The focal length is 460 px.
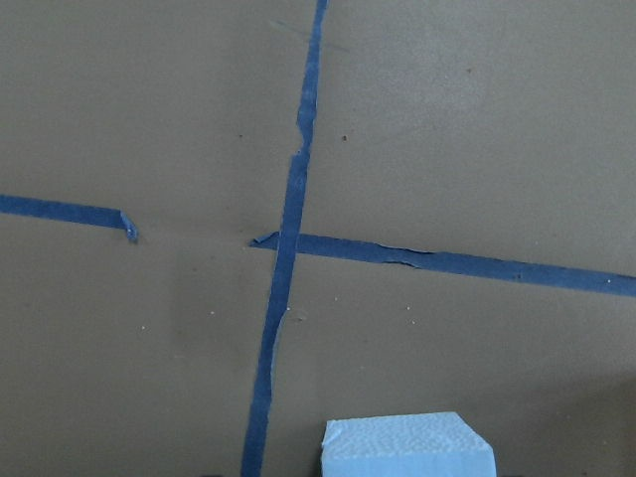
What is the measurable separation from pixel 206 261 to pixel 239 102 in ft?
0.283

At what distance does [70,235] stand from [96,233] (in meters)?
0.015

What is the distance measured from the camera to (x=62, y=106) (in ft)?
0.827

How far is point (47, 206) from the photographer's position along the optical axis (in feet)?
0.801

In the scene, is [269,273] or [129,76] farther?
[129,76]

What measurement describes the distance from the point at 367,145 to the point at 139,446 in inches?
7.35

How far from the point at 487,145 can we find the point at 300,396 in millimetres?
155

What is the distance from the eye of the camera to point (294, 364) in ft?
0.731

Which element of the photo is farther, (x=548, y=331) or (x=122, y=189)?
(x=122, y=189)

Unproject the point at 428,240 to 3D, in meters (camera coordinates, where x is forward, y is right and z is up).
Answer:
(0.227, 0.054, -0.002)

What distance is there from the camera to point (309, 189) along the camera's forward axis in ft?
0.771

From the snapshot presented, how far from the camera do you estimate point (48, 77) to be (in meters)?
0.255

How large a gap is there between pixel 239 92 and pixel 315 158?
55 millimetres

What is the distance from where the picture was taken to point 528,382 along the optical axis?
0.214 m

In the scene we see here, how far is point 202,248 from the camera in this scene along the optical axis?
0.235 m

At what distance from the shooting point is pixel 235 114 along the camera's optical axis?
244 millimetres

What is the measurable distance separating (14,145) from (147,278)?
0.108m

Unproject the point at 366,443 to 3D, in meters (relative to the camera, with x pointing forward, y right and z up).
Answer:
(0.177, 0.018, -0.079)

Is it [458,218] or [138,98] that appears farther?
[138,98]

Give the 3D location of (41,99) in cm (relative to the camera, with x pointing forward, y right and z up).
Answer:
(25.3, -15.4, 7.6)

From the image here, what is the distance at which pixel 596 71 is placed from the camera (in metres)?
0.233
